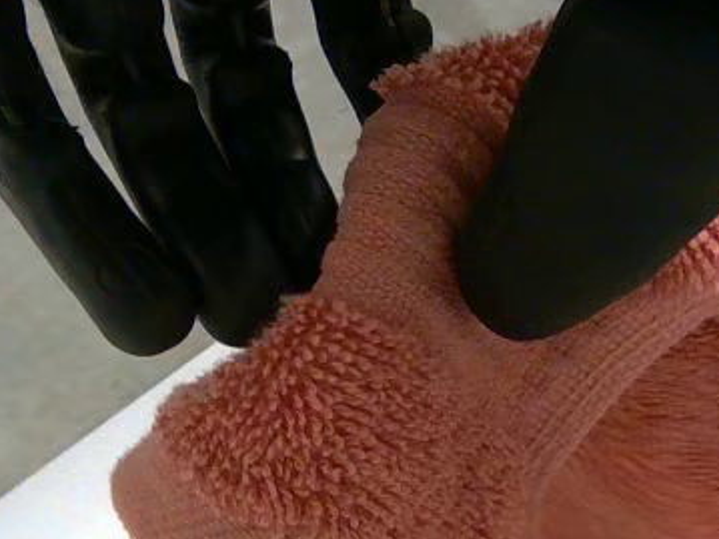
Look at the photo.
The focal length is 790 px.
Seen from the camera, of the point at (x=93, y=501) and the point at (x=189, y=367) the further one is the point at (x=189, y=367).
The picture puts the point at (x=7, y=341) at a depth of 21.4in.
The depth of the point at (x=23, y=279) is 21.2in.
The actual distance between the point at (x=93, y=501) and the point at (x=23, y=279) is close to 6.7in.
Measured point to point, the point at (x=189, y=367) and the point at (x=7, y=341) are 5.1in apart.
